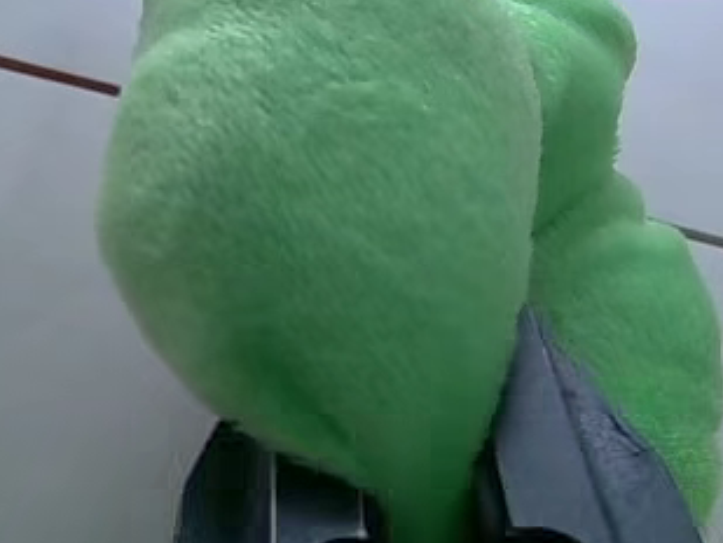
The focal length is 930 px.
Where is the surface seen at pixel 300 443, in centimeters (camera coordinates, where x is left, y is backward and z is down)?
(0.4, -6.5, 1.2)

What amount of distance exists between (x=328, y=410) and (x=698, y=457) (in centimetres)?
6.0

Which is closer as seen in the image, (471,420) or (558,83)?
(471,420)

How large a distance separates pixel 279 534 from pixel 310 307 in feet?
0.05

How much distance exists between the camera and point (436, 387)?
0.07m

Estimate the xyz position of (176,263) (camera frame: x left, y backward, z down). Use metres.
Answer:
(0.013, -0.065, -0.001)

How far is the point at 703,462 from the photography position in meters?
0.11

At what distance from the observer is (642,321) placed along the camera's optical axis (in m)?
0.11

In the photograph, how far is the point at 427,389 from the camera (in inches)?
2.55

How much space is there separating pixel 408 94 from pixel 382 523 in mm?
31

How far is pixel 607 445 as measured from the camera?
6.9cm

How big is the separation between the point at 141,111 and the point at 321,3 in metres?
0.02

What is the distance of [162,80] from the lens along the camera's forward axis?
72mm

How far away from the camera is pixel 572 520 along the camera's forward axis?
0.209ft

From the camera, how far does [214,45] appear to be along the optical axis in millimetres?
72

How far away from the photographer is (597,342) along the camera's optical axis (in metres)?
0.11

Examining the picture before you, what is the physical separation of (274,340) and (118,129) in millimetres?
25

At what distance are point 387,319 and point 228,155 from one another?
16 mm

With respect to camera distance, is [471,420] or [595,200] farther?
[595,200]

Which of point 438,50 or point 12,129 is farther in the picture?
point 12,129

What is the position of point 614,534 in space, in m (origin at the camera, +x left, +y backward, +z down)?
(-0.016, -0.063, 0.017)
